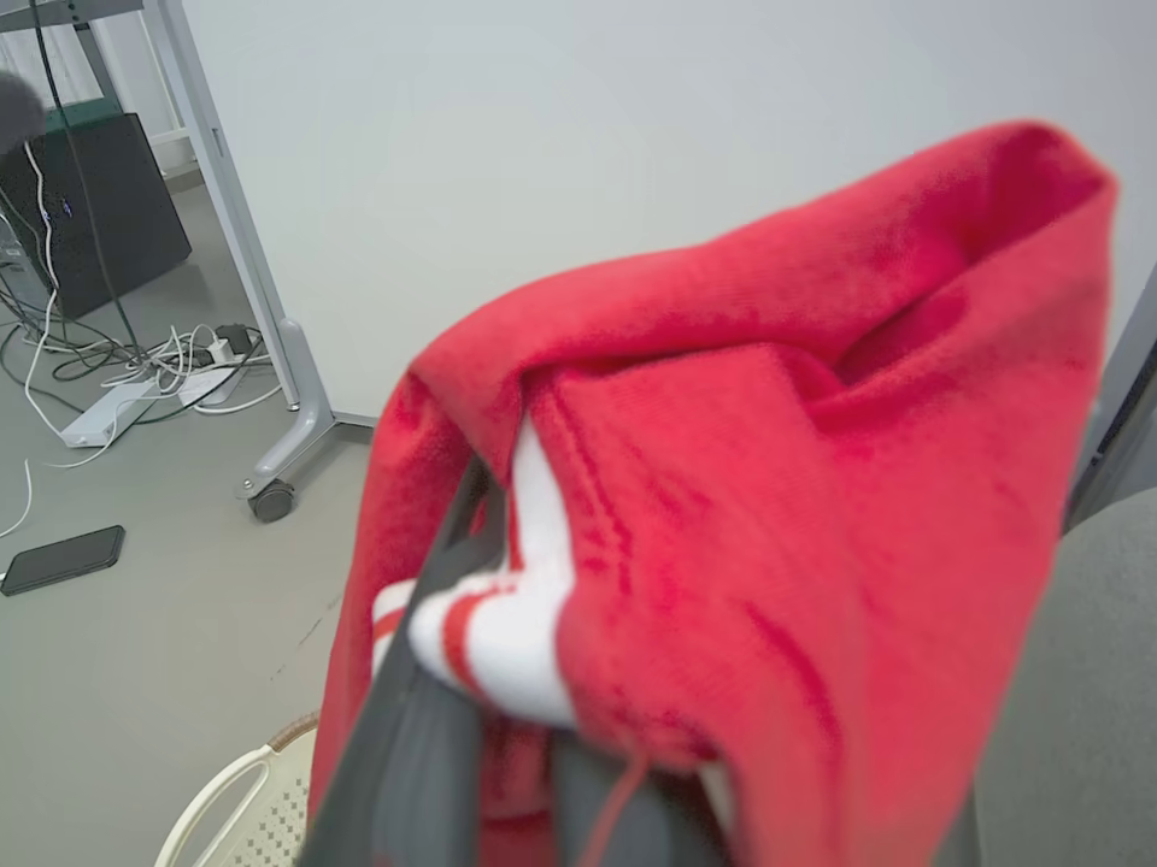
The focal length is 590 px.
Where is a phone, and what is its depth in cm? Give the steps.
Position in the image: (80, 555)
Edge pixels: (5, 576), (121, 543)
Apparent span = √((121 - 5)² + (576 - 543)²) = 121 px
True span ≈ 16.7 cm
Distance from the camera = focal length · true span / apparent span = 590 · 16.7 / 121 = 81.4 cm
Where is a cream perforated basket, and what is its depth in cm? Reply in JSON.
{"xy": [279, 820], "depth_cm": 44.9}
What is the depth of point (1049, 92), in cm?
42.0
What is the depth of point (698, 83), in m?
0.507
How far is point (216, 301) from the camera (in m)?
1.650
